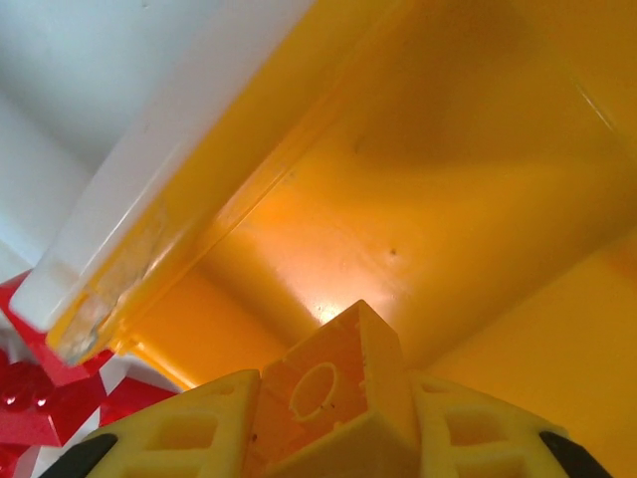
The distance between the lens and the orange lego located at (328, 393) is 2.8 inches.
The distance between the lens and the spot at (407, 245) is 5.7 inches.
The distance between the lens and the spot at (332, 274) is 6.1 inches.
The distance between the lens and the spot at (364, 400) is 2.5 inches.
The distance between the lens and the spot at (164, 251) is 2.9 inches.
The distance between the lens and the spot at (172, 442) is 2.5 inches.
